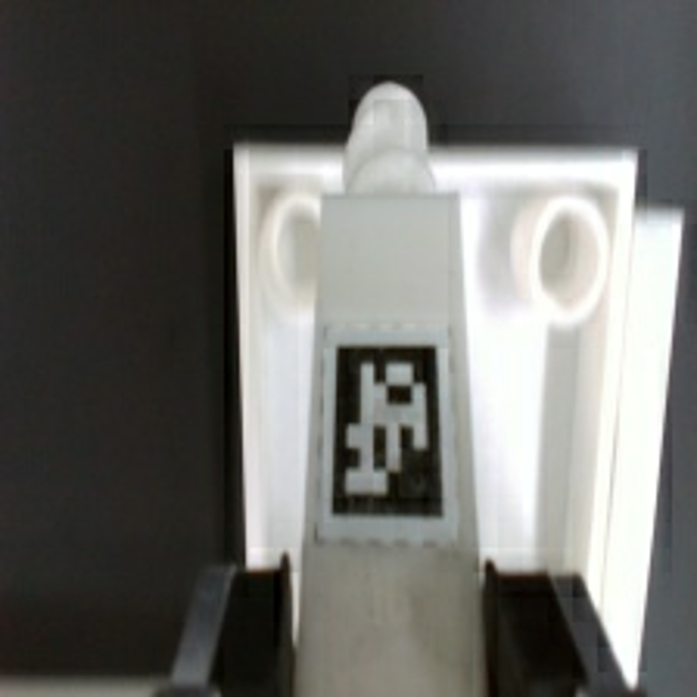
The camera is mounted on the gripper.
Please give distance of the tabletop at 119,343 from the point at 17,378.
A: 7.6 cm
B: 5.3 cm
B
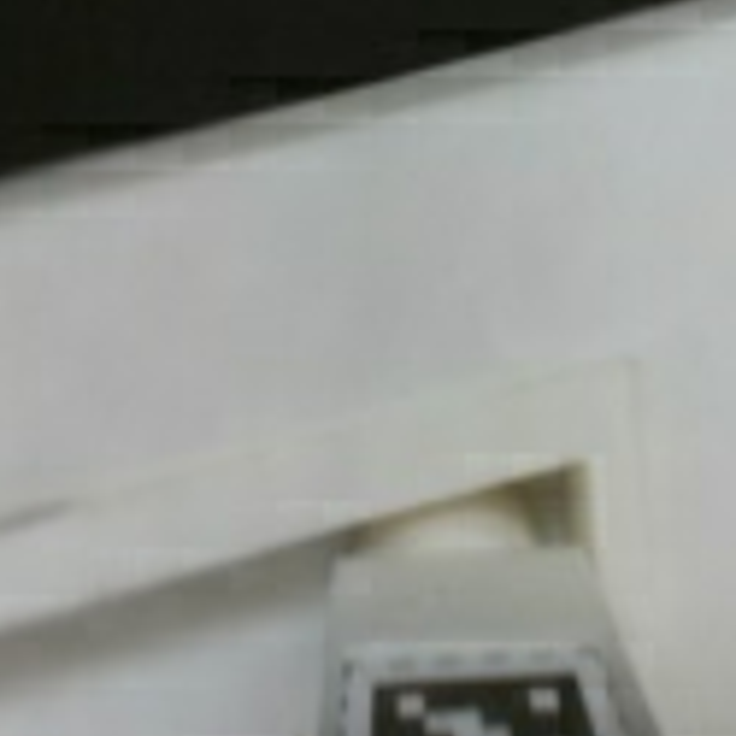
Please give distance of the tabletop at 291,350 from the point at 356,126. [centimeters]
1.7 cm
